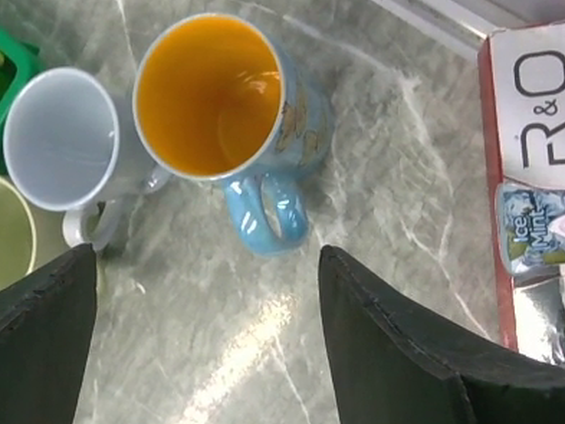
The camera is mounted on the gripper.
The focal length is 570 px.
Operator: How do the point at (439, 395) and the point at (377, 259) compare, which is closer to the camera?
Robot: It looks like the point at (439, 395) is nearer.
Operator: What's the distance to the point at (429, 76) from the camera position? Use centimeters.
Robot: Its depth is about 36.1 centimeters.
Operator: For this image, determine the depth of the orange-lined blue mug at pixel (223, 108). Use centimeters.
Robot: Somewhere near 38.5 centimeters.
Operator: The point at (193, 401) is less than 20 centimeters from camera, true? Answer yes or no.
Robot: no
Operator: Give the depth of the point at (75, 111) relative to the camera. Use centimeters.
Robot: I'd estimate 34.7 centimeters.
